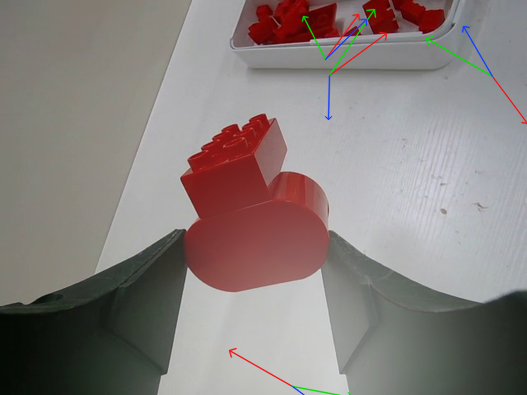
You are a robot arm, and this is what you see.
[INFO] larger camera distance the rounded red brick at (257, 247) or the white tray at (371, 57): white tray
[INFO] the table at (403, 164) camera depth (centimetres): 30.7
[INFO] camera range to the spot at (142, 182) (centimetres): 53.2
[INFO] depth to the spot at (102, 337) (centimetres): 7.2
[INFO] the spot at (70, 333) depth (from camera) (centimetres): 6.1
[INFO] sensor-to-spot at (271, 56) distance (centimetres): 39.5
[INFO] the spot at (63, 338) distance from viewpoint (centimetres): 5.9
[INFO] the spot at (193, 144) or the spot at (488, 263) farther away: spot at (193, 144)
